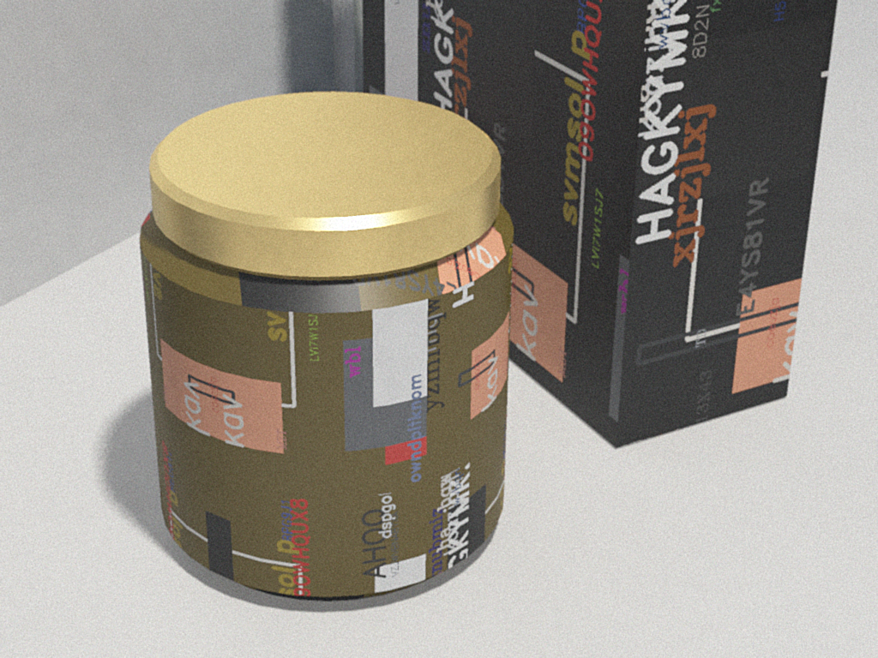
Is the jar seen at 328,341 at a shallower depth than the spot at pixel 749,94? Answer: yes
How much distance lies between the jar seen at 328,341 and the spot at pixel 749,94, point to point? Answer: approximately 5.6 inches
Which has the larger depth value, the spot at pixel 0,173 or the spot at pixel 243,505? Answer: the spot at pixel 0,173
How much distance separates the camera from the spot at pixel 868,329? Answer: approximately 20.9 inches
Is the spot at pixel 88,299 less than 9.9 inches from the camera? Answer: no
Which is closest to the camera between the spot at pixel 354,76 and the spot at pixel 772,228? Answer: the spot at pixel 772,228
